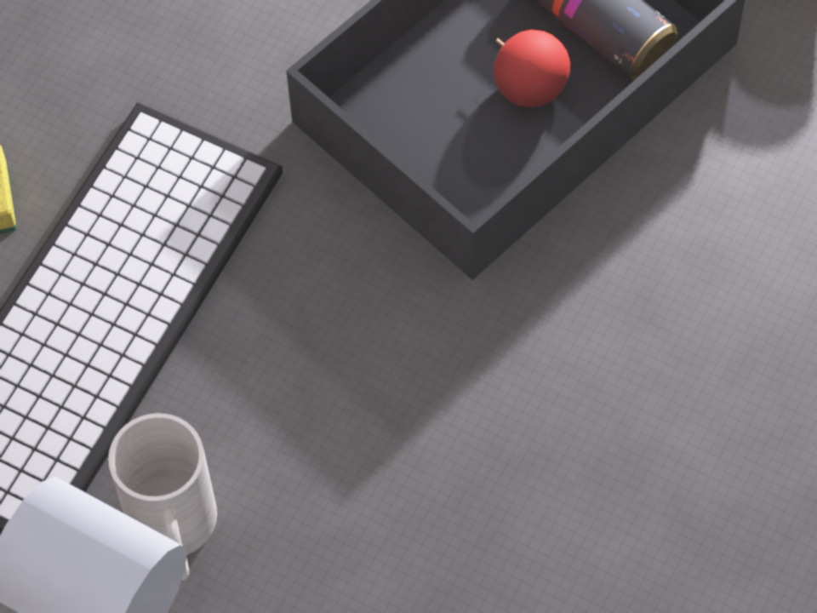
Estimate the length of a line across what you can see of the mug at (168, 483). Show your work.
Actual span ~ 6.4 cm
Edge pixels: (118, 495), (209, 475)
Span in the image = sqrt((209 - 118)**2 + (495 - 475)**2) = 93 px
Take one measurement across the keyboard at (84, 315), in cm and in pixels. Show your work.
Actual span ~ 13.2 cm
Edge pixels: (22, 277), (163, 364)
Span in the image = sqrt((163 - 22)**2 + (364 - 277)**2) = 166 px
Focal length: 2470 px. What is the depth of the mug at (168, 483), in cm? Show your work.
Depth = focal length * actual span / span in the image = 2470 * 6.4 / 93 = 170.0 cm
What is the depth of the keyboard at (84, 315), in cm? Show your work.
Depth = focal length * actual span / span in the image = 2470 * 13.2 / 166 = 196.4 cm
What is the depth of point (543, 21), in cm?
197.7
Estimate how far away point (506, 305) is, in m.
1.865
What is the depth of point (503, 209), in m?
1.823
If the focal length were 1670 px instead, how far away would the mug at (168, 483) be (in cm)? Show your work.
Depth = focal length * actual span / span in the image = 1670 * 6.4 / 93 = 114.9 cm
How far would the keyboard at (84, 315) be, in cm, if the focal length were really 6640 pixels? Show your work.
Depth = focal length * actual span / span in the image = 6640 * 13.2 / 166 = 528.0 cm
